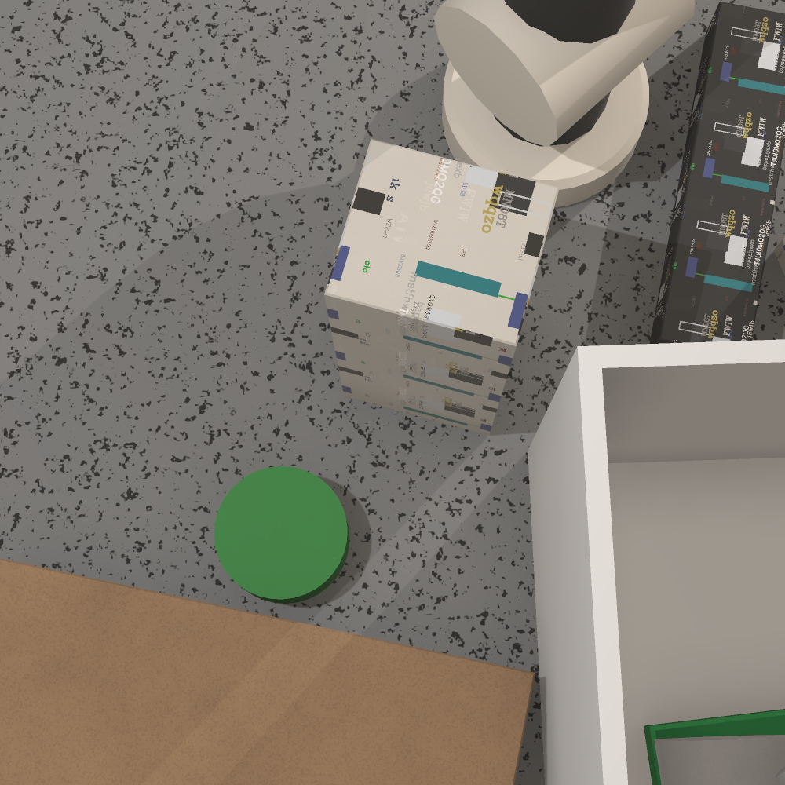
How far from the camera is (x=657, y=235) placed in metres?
0.771

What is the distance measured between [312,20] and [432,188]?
0.256 meters

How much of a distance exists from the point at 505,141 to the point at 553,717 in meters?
0.280

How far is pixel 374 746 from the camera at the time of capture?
67.3 cm

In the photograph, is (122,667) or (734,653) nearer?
(122,667)

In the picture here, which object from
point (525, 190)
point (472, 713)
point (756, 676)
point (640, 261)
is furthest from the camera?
point (640, 261)

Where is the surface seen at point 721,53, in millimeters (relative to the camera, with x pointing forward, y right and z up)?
(751, 164, 169)

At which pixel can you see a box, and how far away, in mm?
(434, 283), 570 mm

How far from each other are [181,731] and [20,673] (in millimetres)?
78

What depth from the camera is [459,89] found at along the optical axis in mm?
751

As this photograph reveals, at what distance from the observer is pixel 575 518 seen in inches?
21.87

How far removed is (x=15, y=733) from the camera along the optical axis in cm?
67.5

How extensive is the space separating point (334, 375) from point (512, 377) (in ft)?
0.295

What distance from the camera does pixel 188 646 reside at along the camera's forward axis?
682mm

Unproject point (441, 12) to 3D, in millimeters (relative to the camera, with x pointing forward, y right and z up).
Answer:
(659, 21, 166)

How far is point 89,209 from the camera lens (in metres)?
0.776

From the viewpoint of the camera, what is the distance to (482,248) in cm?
57.3

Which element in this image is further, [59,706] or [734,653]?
[734,653]
